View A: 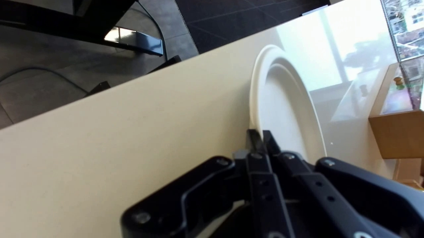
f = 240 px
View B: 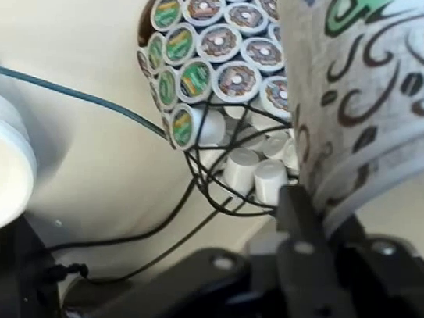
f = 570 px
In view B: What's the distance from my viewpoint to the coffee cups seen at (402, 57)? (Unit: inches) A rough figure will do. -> Somewhere near 6 inches.
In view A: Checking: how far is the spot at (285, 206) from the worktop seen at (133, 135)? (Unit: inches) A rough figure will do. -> The distance is about 5 inches.
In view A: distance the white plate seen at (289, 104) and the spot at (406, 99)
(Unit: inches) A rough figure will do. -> It comes to 16 inches.
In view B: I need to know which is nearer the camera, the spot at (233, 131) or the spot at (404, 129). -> The closer one is the spot at (404, 129).
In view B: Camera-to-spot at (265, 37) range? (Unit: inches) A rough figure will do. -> Around 24 inches.
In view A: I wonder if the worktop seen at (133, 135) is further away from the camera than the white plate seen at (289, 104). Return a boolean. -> false
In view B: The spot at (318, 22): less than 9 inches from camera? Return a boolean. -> true
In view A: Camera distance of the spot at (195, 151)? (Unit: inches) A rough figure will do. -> I'd estimate 8 inches.
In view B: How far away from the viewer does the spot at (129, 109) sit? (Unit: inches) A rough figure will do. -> Estimated at 34 inches.
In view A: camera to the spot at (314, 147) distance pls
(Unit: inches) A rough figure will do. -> Its depth is about 12 inches.
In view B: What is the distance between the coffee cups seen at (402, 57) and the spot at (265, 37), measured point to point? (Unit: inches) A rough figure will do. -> Best guess: 19 inches.
